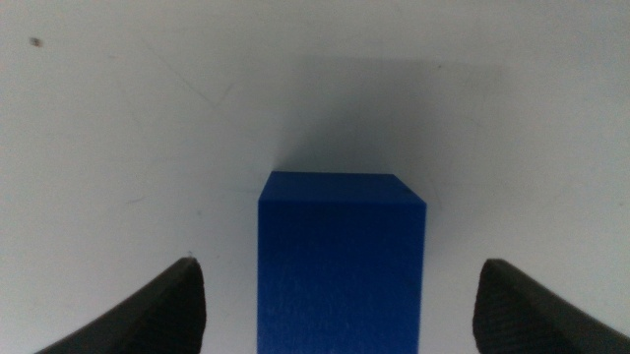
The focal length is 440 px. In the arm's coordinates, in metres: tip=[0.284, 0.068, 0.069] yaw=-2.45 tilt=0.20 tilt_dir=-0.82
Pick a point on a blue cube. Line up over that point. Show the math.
Blue cube: at (342, 219)
Going straight down, the gripper lands at: (336, 261)
Gap right in the picture ≈ 0.002 m
Gap up in the picture ≈ 0.014 m
Picture right, in the arm's axes = (cos(yaw), sin(yaw)) = (cos(-2.45), sin(-2.45)) = (-0.770, -0.638)
Picture up, in the arm's axes = (-sin(yaw), cos(yaw)) = (0.638, -0.770)
Move = gap right · picture right + gap up · picture up = 0.002 · (-0.770, -0.638) + 0.014 · (0.638, -0.770) = (0.007, -0.012) m
Goal = tip + move = (0.284, 0.068) + (0.007, -0.012) = (0.291, 0.056) m
Distance to move = √(0.007² + (-0.012)²) = 0.014 m
Already lined up (within 0.02 m)? 0.014 < 0.02, so yes
